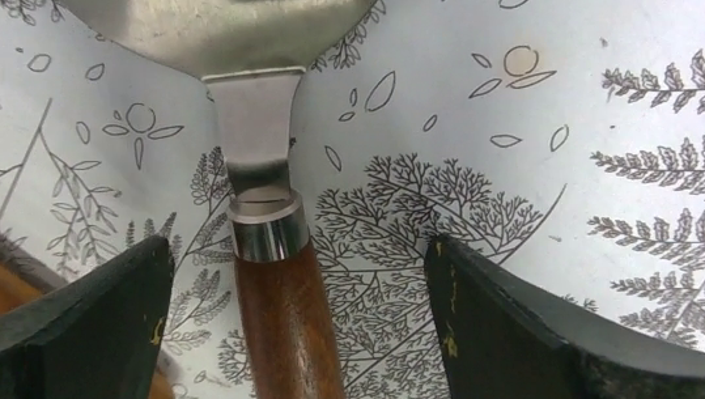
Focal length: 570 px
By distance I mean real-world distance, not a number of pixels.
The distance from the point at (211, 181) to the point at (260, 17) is 5.2 centimeters.
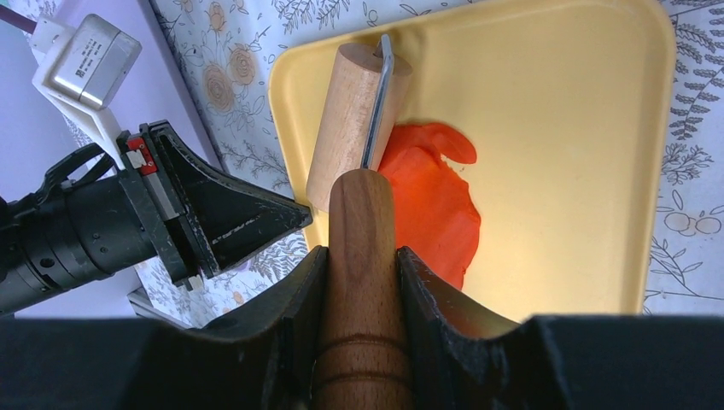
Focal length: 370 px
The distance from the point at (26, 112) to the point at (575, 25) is 74.0 centimeters.
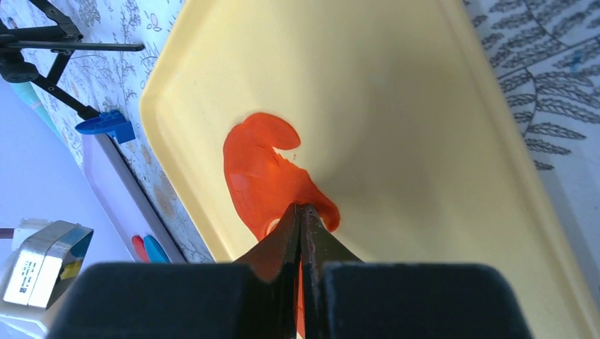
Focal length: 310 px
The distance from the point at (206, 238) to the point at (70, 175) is 61.3 centimeters.
